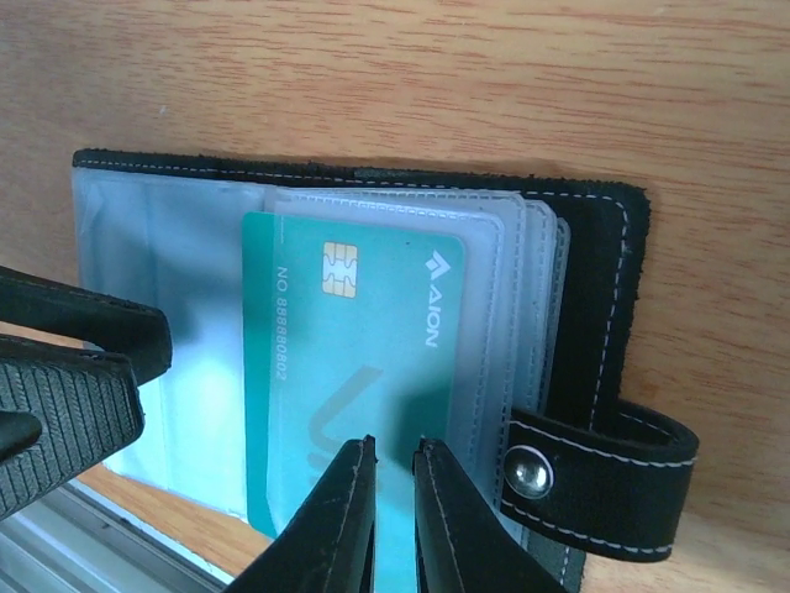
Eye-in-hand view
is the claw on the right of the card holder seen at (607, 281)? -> no
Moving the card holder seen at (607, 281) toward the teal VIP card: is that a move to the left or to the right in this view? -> left
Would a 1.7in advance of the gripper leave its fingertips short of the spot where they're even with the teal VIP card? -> no
